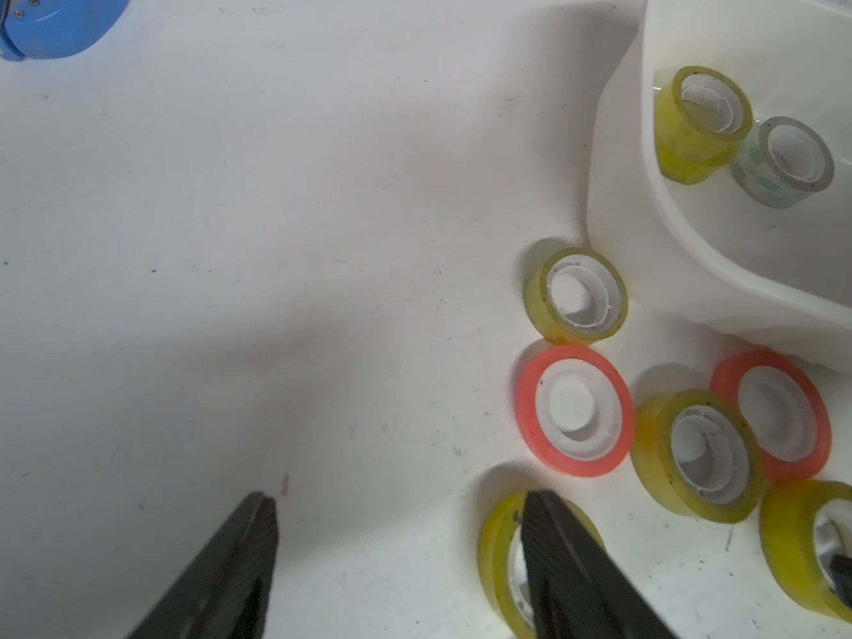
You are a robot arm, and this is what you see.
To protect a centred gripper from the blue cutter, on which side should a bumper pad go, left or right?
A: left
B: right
A

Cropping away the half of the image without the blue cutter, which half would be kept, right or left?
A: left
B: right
A

